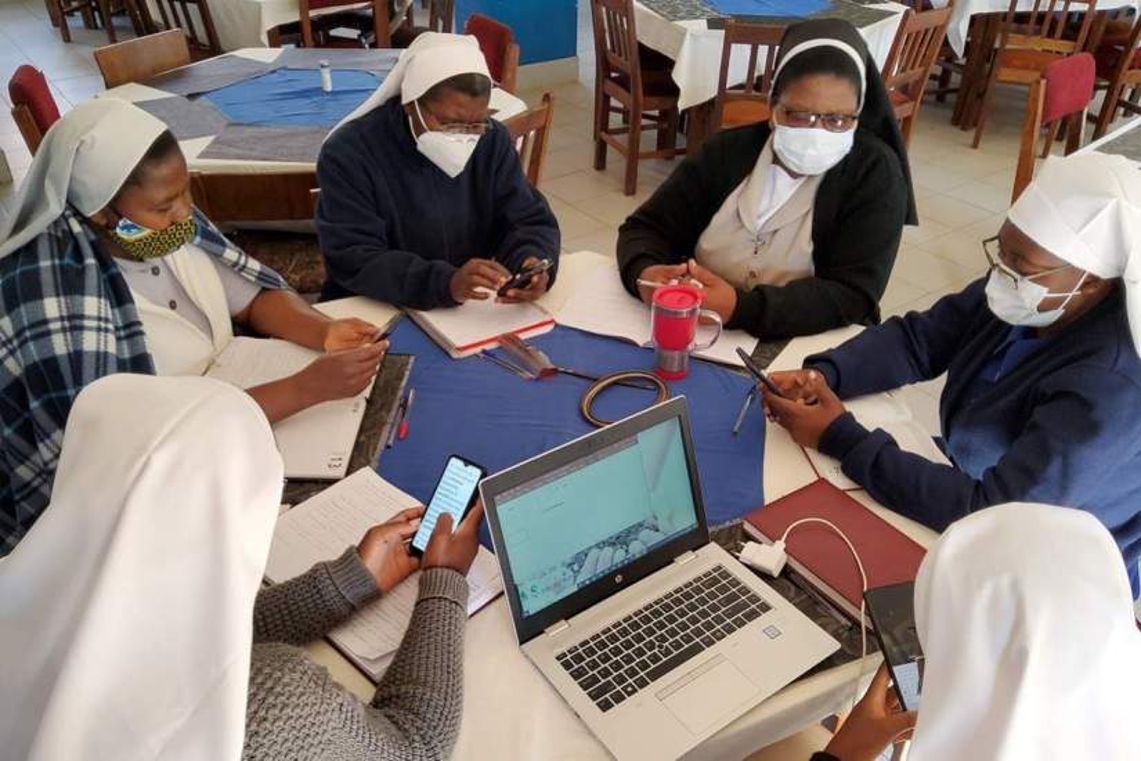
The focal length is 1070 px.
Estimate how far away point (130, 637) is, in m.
0.992
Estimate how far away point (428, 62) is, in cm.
211.2
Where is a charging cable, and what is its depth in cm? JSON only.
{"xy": [780, 558], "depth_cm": 149.5}
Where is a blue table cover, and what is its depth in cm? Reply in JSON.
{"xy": [555, 419], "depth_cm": 175.6}
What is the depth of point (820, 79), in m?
2.018
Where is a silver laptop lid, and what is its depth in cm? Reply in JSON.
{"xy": [596, 516], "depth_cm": 143.0}
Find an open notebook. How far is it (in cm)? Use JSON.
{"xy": [343, 532], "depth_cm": 154.1}
